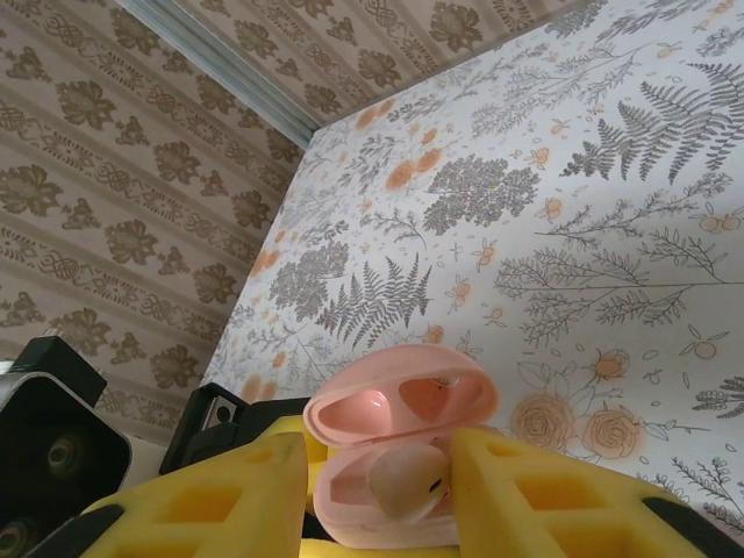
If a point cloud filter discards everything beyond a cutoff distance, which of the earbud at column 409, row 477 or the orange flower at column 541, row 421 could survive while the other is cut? the earbud
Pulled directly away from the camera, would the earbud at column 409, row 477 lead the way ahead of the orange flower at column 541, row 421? no
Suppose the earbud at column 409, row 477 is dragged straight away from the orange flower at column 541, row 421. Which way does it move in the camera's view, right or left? left
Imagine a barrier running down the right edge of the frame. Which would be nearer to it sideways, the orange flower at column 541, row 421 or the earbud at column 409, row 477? the orange flower
